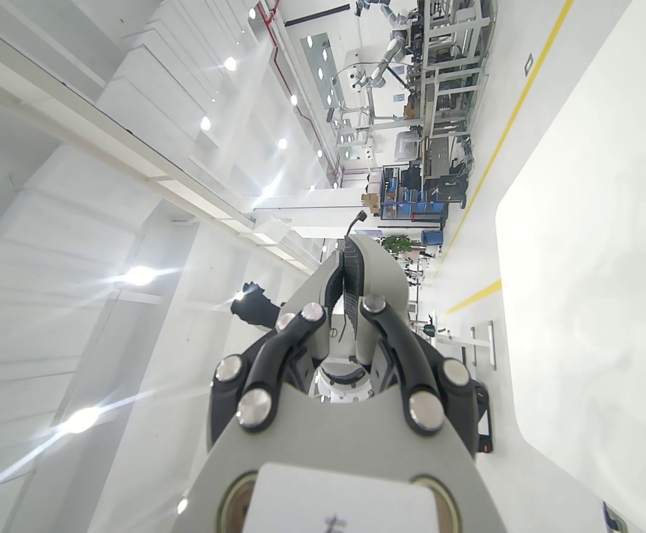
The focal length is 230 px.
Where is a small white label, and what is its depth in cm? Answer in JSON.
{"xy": [292, 498], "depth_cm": 4.5}
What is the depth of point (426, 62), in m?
3.191
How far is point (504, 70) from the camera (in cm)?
240.2
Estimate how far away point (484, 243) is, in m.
2.763
